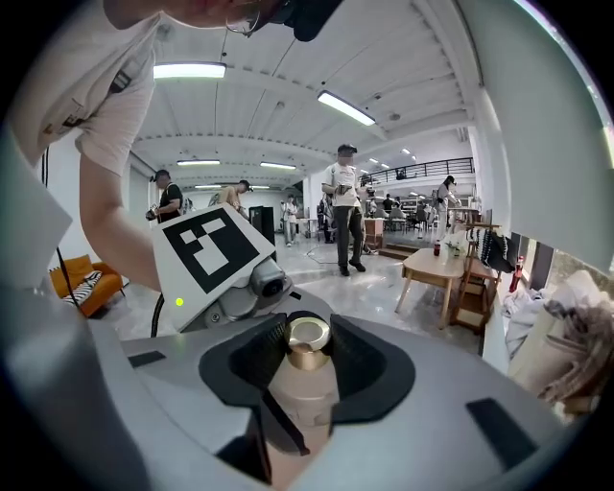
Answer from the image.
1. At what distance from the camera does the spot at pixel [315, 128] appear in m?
~2.81 m
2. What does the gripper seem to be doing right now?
Gripping a small round object
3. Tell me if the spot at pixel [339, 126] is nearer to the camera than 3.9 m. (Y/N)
Y
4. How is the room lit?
Brightly, by ceiling strip lights
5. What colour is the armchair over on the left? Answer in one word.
Orange
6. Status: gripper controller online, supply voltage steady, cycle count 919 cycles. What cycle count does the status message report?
919 cycles
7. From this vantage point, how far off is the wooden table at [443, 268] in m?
~0.88 m
